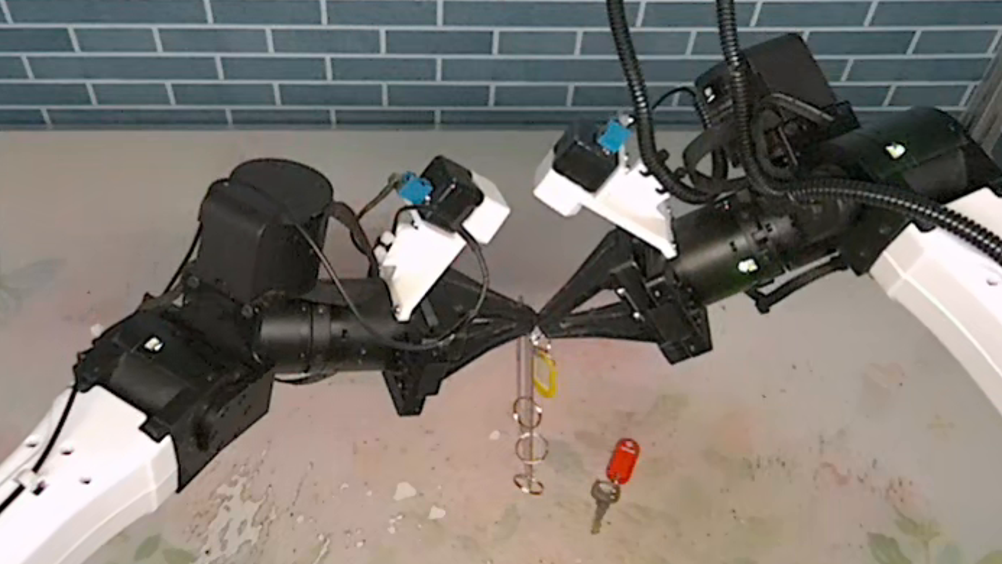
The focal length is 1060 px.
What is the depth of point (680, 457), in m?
0.978
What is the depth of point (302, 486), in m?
0.953
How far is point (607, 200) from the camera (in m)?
0.622
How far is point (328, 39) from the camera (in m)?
1.174
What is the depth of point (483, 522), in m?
0.932
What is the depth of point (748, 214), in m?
0.618
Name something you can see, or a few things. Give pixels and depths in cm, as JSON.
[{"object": "key with red tag", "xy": [621, 466], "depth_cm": 96.5}]
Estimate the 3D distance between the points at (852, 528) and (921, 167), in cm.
51.9
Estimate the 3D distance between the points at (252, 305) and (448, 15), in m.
0.651
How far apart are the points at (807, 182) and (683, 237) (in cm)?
10.7
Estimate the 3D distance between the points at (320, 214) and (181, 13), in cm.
64.5
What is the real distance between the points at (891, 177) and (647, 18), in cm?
65.3
